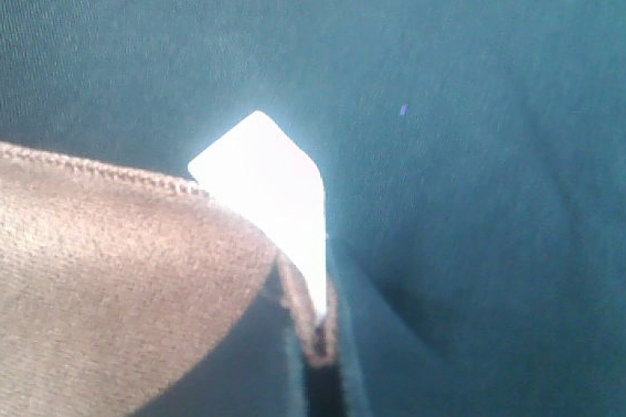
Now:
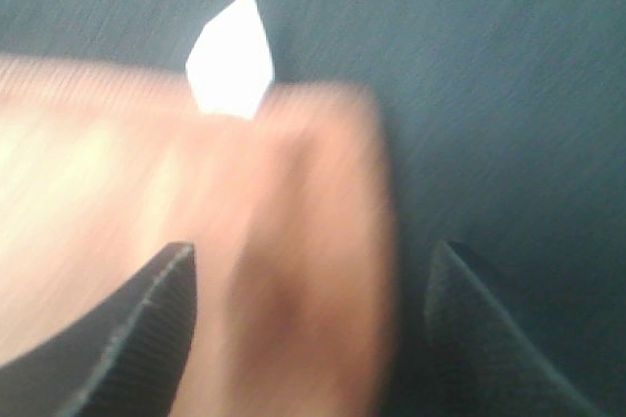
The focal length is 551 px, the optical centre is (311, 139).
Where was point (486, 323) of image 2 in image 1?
on the gripper
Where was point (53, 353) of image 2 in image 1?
on the gripper
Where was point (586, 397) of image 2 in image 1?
on the gripper
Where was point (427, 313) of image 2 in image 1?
on the gripper
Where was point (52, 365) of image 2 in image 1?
on the gripper
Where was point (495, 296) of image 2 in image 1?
on the gripper
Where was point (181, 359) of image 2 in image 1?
on the gripper
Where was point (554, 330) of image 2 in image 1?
on the gripper
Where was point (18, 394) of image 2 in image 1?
on the gripper
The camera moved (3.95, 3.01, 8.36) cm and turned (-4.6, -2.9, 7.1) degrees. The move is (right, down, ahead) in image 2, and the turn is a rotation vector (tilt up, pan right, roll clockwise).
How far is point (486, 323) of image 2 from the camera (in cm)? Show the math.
Same point in image 1: it moves with the camera, so can't triangulate
Depth ≈ 8.9 cm
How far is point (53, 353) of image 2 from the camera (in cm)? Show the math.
Same point in image 1: it moves with the camera, so can't triangulate
Depth ≈ 7.5 cm
